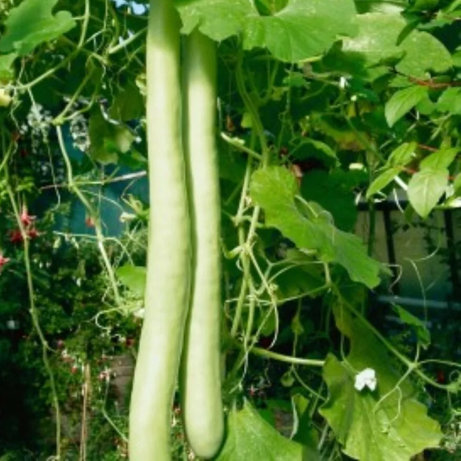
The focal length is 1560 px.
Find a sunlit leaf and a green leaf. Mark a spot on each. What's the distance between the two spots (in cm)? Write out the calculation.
Sunlit leaf: pixel (311, 225), depth: about 219.8 cm
Green leaf: pixel (241, 16), depth: about 210.2 cm
Gap in the image plane: about 30.2 cm
Depth gap = 219.8 - 210.2 = 9.6 cm
Total distance = sqrt(gap in the image plane^2 + depth gap^2) = sqrt(30.2^2 + 9.6^2) = 31.7 cm
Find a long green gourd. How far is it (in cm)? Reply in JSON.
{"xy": [204, 237], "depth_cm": 212.0}
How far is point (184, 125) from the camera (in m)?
2.140
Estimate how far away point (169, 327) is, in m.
2.069
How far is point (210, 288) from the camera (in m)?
2.113
